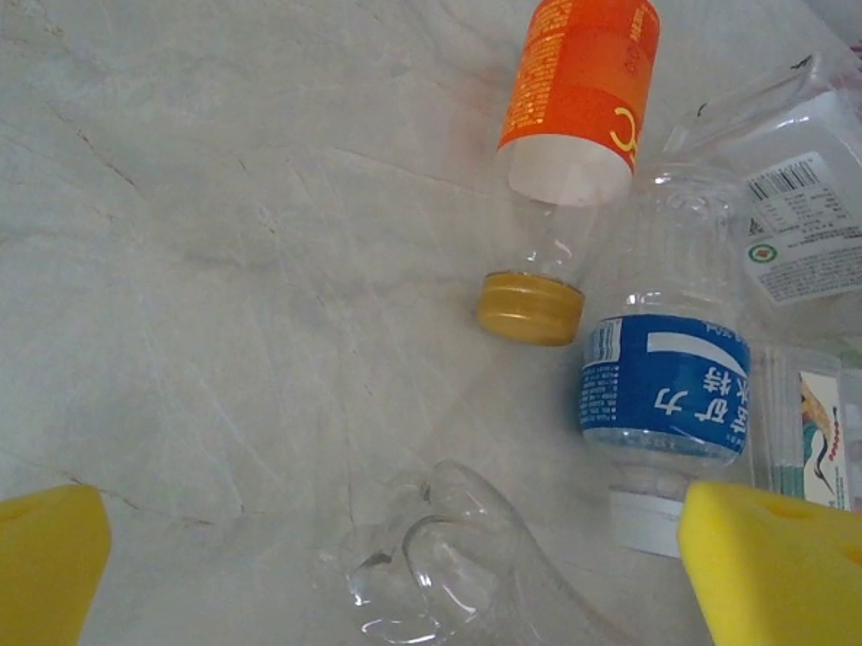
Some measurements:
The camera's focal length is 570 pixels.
<question>If the photo were rotated 90 degrees clockwise, which would be further left: the yellow cap near (533, 310) or the orange-label bottle near (591, 41)?</question>
<answer>the yellow cap</answer>
<question>Cropping in from just one edge, from which edge, top or bottom, would the yellow cap near (533, 310) survive longer than the orange-label bottle near (591, 41)?</question>
<answer>top</answer>
<question>Counting everything to the gripper's left as seen by the camera, is the orange-label bottle near (591, 41) one of the things counted?</question>
<answer>no</answer>
